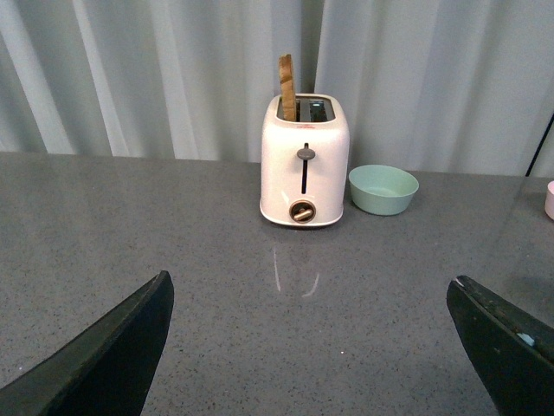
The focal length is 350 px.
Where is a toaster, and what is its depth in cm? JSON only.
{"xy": [305, 151], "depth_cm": 45.7}
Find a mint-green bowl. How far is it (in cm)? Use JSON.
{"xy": [389, 198], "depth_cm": 56.1}
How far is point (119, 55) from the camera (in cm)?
67.2
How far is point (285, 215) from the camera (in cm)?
52.7
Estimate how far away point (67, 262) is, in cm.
48.2
